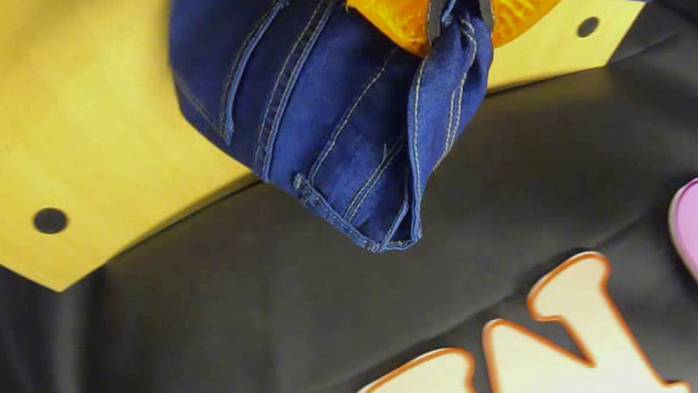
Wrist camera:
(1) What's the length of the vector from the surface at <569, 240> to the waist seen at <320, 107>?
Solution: approximately 46.7 cm
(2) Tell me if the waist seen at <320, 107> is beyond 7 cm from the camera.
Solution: yes
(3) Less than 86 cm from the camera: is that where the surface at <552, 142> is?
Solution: yes
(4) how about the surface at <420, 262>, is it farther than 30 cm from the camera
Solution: yes
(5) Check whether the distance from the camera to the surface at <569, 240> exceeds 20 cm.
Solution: yes
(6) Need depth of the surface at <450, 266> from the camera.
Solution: approximately 48.1 cm
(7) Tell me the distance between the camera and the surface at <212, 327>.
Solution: approximately 49.7 cm
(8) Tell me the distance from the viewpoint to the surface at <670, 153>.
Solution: approximately 48.7 cm
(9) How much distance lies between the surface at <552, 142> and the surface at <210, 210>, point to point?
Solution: approximately 55.2 cm
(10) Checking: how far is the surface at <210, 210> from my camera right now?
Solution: approximately 54.2 cm
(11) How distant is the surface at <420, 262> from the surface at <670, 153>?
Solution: approximately 50.6 cm
